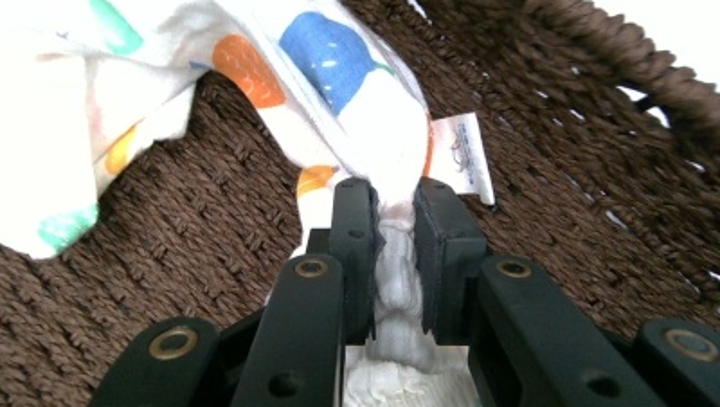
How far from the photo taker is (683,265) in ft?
0.426

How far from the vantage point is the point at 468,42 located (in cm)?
12.6

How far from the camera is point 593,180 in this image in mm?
131

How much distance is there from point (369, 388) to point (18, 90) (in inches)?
4.62

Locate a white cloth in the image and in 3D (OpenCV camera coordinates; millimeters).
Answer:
(341,69), at (-4, -32, 92)

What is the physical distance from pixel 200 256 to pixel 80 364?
2.48 inches

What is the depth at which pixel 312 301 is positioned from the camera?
0.066m

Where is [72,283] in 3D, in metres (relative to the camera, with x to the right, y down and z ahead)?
(-0.112, 0.031, 0.151)

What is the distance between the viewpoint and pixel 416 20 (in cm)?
14.3

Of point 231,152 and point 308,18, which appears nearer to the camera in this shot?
point 308,18

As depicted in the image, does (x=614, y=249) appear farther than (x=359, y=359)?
Yes

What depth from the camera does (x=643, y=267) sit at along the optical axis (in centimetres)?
13.3

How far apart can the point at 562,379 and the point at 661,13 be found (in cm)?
15.2

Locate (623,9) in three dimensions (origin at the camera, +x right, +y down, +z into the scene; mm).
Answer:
(96, -70, 140)

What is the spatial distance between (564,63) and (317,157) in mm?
69

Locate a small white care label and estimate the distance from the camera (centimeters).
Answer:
[461,159], 12.7 centimeters

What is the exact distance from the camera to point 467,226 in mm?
83

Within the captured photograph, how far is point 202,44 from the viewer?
0.120m
